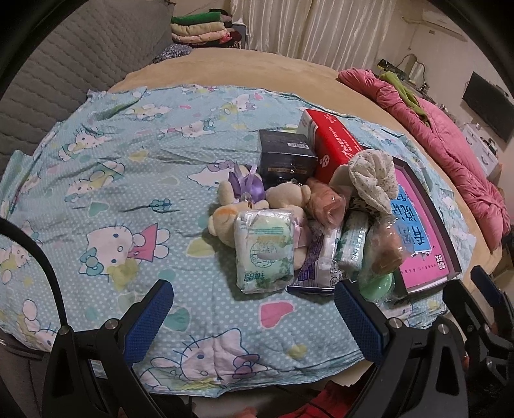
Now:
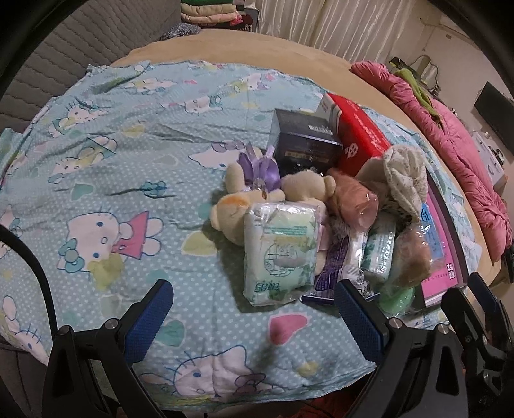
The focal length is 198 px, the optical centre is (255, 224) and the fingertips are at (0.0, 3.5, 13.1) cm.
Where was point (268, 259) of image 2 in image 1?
[253, 254]
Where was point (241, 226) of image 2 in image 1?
[231, 231]
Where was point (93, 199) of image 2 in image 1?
[108, 215]
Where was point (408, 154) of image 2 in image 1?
[373, 158]
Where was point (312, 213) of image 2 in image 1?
[287, 216]
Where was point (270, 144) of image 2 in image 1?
[256, 161]
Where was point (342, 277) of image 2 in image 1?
[318, 267]
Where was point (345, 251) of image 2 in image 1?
[320, 246]
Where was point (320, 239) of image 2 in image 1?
[299, 237]
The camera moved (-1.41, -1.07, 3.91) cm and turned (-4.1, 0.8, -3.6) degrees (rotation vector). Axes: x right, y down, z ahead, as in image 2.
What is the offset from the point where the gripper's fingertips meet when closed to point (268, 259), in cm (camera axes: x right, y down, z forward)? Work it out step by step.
Match in image 1: (253, 254)
Lens distortion: small
Corrected for the turn = (253, 254) rotated by (4.1, -0.8, 3.6) degrees = (249, 239)
Parallax in y = 239 - 259 = -20 px
Pixels from centre = 239 - 224 = 15 px
Depth = (focal length · move down - pixels from centre · move ahead) / parallax = (198 · (-1.07) - 15 · 3.91) / (-20) = (-211.86 - 58.65) / (-20) = -270.51 / (-20) = 13.5 cm
Right of the camera = (x - centre x) · depth / focal length = (268 - 255) · 13.5 / 198 = 0.9 cm
Down from the camera = (y - centre y) · depth / focal length = (259 - 224) · 13.5 / 198 = 2.4 cm
From the fingertips = (right, down, depth) - fingertips = (0.9, 2.4, 13.5) - (0.0, 3.5, 13.1) = (0.9, -1.1, 0.4) cm
Would closing now pinch that exact spot? maybe
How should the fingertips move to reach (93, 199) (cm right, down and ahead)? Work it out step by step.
Match in image 1: (108, 215)
Lens distortion: too large to triangulate
Depth by eye ≈ 15.9 cm
Right of the camera ≈ -17.4 cm
Down from the camera ≈ -2.7 cm
From the fingertips = (right, down, depth) - fingertips = (-17.4, -2.7, 15.9) - (0.0, 3.5, 13.1) = (-17.4, -6.2, 2.8) cm
Would closing now pinch that exact spot? no
